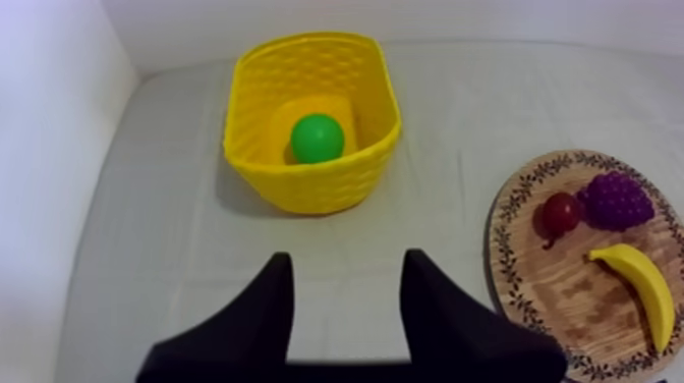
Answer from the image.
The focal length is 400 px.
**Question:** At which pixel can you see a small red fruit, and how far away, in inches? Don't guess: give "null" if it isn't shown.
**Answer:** (560,212), 15.8 inches

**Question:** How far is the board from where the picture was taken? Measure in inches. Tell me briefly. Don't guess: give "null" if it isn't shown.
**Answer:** About 15.6 inches from the camera.

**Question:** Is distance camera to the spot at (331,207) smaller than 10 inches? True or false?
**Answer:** false

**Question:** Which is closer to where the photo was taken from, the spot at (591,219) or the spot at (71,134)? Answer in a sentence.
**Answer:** The spot at (591,219) is nearer.

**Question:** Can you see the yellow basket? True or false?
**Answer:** true

